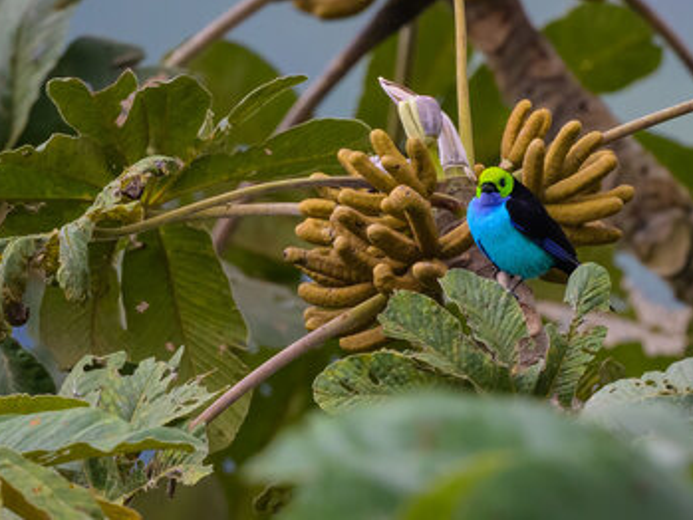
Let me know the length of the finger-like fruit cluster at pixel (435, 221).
198 mm

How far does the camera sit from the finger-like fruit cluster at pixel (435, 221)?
1153 mm

